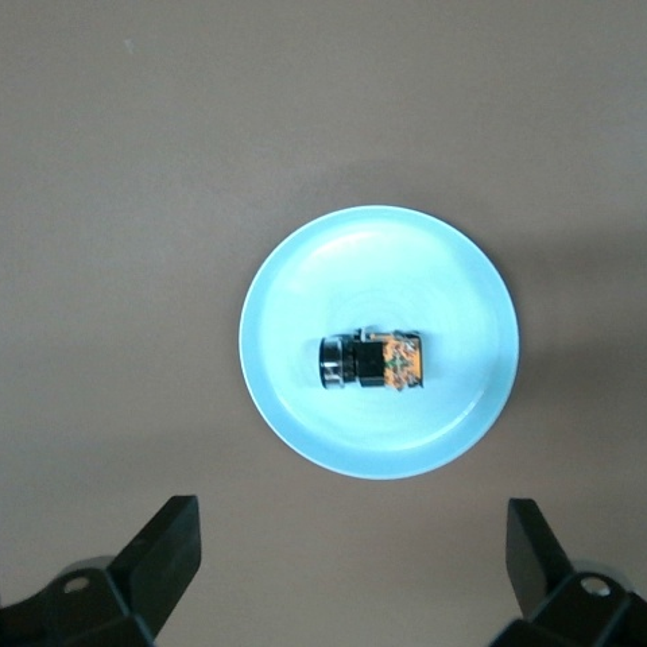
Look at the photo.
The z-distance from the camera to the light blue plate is 35.2 cm.
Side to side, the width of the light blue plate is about 18.5 cm.
